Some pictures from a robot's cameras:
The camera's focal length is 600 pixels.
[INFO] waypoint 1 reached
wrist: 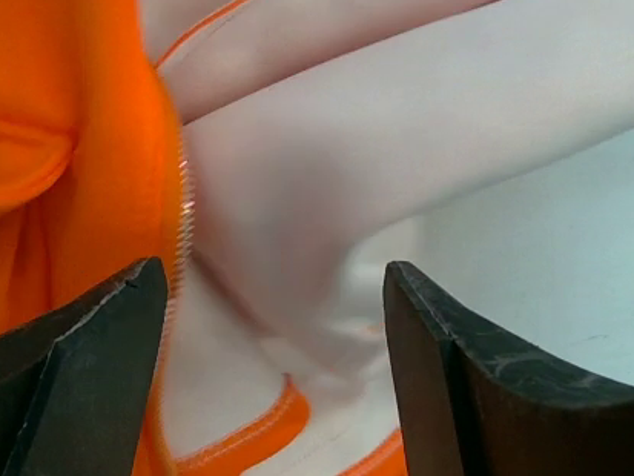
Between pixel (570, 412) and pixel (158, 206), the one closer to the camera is pixel (570, 412).
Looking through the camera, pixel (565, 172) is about 0.45 metres away.
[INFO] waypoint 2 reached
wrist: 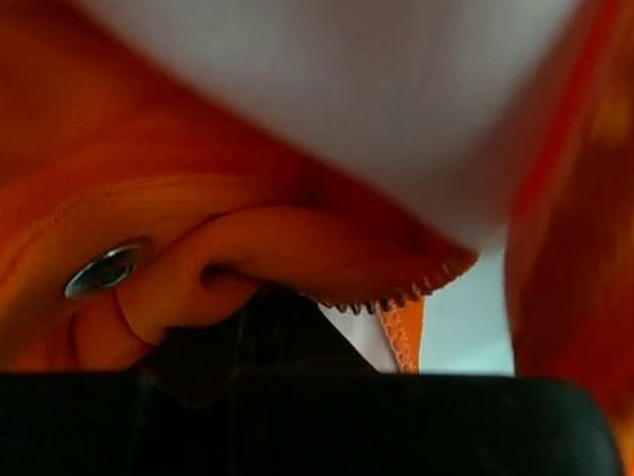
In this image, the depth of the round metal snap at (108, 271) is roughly 0.10 metres.
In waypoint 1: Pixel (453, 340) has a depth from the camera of 0.09 metres.
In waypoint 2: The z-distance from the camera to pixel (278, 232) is 0.11 metres.
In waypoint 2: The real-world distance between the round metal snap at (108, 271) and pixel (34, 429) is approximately 0.07 metres.
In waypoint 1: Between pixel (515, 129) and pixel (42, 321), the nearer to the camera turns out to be pixel (42, 321).
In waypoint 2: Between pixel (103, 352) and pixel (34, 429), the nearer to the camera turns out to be pixel (34, 429).
